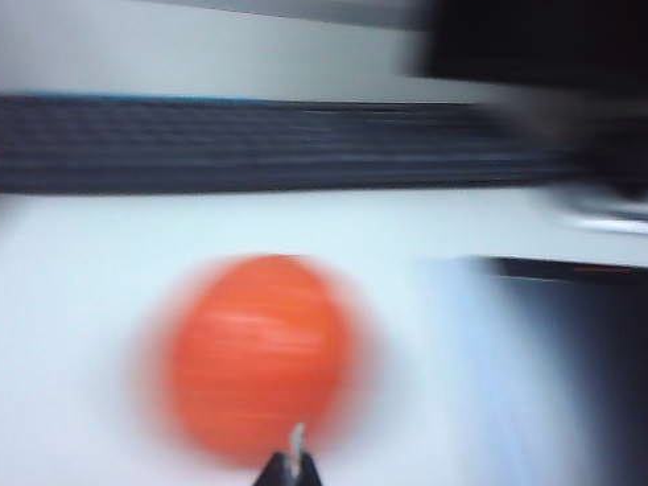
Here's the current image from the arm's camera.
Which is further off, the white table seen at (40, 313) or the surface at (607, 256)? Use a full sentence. Of the two, the white table seen at (40, 313) and the surface at (607, 256), the farther is the surface at (607, 256).
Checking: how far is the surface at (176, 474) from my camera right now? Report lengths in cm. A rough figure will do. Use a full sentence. Seen from the camera, the surface at (176, 474) lies at a depth of 21 centimeters.
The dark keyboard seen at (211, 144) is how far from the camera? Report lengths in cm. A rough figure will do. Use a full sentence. The scene depth at the dark keyboard seen at (211, 144) is 40 centimeters.
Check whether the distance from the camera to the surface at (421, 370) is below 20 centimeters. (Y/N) N.
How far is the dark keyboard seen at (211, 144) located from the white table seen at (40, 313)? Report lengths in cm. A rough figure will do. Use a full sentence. Going straight from the dark keyboard seen at (211, 144) to the white table seen at (40, 313) covers 17 centimeters.
